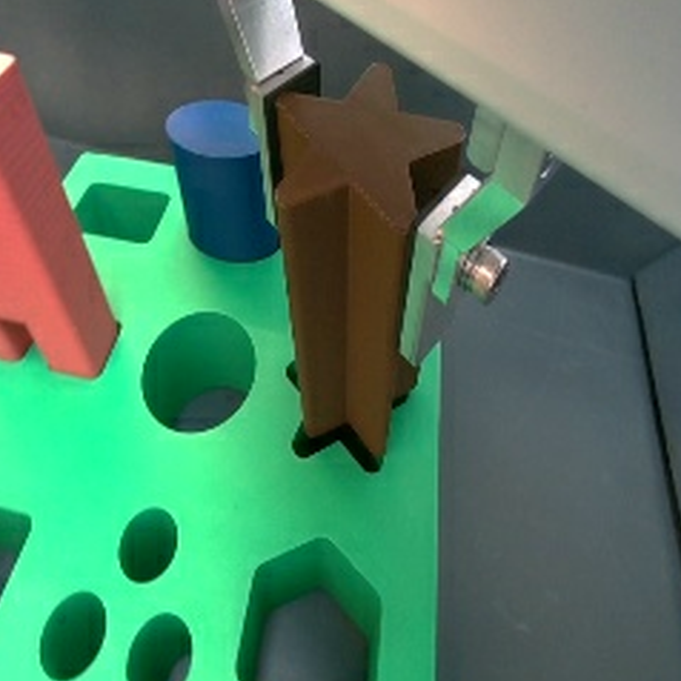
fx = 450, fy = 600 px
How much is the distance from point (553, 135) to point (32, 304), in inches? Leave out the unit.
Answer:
7.4
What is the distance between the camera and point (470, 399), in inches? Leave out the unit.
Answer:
10.5
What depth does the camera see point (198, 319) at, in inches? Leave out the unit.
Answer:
8.8
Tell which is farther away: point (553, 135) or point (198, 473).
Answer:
point (198, 473)
